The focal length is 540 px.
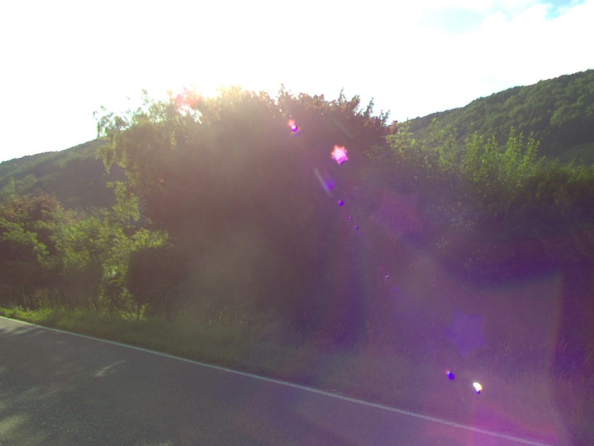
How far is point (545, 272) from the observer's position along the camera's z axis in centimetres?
896

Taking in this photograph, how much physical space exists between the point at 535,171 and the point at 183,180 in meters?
9.58

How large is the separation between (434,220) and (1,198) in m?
25.1

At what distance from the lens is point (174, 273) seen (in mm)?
15389

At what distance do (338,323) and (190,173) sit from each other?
5883 millimetres

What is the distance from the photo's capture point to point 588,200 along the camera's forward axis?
27.5 ft

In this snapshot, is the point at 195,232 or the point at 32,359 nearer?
the point at 32,359

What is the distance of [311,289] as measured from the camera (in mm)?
13241

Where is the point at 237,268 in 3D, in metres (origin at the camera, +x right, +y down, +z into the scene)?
(-1.53, 1.19, 14.74)

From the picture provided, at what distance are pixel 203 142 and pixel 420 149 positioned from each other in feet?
27.8

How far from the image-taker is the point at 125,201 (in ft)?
78.0

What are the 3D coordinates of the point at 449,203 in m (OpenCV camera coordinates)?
(2.87, -0.36, 9.91)

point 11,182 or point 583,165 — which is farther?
point 11,182

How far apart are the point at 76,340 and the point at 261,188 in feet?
20.3

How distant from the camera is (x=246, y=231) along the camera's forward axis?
13822 mm

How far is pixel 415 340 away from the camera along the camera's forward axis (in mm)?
10902

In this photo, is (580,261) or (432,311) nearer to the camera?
(580,261)

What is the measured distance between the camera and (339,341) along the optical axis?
41.5 feet

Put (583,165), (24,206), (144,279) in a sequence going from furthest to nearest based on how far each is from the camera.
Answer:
(24,206)
(144,279)
(583,165)

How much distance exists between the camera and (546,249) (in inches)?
358

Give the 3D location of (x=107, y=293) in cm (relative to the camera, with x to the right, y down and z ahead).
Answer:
(-766, 283, 2324)

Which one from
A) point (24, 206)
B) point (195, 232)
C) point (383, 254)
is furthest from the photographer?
point (24, 206)

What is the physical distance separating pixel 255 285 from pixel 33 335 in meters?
5.61
